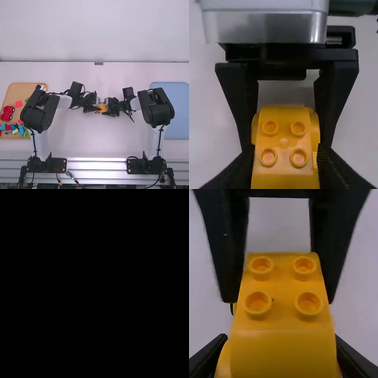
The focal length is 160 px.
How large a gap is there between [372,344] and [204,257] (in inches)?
6.18

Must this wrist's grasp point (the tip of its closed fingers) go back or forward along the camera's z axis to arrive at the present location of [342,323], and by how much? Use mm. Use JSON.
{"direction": "forward", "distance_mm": 24}

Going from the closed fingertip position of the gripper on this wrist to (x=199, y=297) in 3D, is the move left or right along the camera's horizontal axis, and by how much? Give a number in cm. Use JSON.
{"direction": "left", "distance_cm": 6.2}

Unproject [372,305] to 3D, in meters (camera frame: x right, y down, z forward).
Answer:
(0.074, 0.018, 0.131)

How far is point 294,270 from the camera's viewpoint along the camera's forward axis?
0.066 m

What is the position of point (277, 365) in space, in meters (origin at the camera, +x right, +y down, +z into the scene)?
(-0.002, 0.027, 0.051)

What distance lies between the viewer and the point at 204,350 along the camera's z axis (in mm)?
68

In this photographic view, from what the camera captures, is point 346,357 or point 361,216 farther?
point 361,216

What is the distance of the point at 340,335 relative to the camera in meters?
0.113

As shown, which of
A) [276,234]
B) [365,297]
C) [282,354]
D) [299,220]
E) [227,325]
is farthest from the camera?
[299,220]

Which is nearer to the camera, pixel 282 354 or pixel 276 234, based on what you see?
pixel 282 354

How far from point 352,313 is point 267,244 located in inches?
4.07

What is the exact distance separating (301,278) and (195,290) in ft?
0.316

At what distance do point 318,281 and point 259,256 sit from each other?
0.030 metres

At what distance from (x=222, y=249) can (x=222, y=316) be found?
0.220 ft

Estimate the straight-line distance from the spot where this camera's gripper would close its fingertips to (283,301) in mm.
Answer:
45

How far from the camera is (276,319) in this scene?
2.20 inches

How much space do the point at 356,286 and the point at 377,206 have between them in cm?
16.9

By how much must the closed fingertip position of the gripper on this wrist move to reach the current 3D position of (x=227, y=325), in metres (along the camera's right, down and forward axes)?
(-0.035, -0.006, 0.013)

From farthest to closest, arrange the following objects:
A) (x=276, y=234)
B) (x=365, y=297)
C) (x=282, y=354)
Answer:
(x=276, y=234) → (x=365, y=297) → (x=282, y=354)

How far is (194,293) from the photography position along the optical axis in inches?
4.70

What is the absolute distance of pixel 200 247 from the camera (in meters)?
0.150

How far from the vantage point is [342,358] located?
6.4cm

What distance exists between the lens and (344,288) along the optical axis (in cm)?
13.9

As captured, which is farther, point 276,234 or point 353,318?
point 276,234

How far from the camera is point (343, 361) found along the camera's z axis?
0.064 metres

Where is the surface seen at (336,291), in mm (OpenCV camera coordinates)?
(46, 7, 136)
